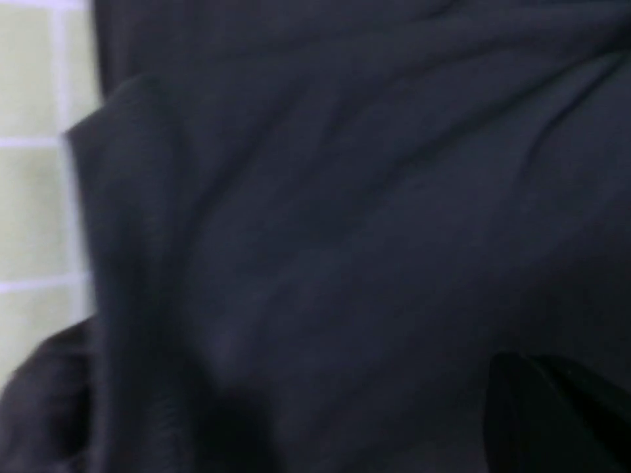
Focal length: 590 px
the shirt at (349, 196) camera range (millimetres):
197
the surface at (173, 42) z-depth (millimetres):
178
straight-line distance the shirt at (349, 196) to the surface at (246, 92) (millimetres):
47
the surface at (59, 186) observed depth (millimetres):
173
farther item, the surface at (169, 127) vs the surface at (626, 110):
surface at (626, 110)
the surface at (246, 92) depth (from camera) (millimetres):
186
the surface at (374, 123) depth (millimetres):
201
